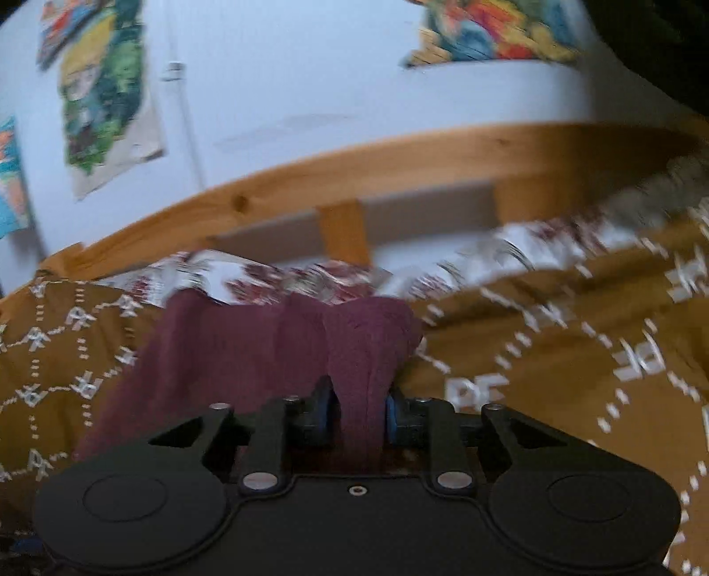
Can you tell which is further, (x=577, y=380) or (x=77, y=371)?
(x=77, y=371)

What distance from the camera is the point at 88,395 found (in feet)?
0.739

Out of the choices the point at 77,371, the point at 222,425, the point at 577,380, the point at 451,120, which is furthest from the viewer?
the point at 451,120

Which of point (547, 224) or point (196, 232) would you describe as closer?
point (547, 224)

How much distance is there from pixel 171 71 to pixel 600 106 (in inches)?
22.74

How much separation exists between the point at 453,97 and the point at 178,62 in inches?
14.77

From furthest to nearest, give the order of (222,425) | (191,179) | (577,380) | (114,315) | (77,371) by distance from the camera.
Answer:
(191,179), (114,315), (77,371), (577,380), (222,425)

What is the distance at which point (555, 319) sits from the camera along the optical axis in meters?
0.168

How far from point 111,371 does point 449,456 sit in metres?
0.311

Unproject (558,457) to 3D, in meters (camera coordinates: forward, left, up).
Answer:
(0.056, -0.042, -0.033)

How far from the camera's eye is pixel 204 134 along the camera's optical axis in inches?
14.49

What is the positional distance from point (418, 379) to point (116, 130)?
1.835 feet

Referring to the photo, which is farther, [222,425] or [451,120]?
[451,120]

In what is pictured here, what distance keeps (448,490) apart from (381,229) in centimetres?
31.5

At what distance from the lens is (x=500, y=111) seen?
1.023ft

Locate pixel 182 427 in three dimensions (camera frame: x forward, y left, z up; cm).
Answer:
(7.0, 4.4, -3.1)

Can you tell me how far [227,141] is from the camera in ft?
1.215

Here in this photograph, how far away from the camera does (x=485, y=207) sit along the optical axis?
32.1cm

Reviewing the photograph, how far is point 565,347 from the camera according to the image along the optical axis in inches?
6.27

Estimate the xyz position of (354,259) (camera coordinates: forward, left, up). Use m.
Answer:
(0.348, 0.005, 0.048)

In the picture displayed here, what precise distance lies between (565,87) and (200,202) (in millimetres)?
465

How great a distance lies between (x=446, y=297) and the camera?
204mm

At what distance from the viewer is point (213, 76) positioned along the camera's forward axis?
12.97 inches
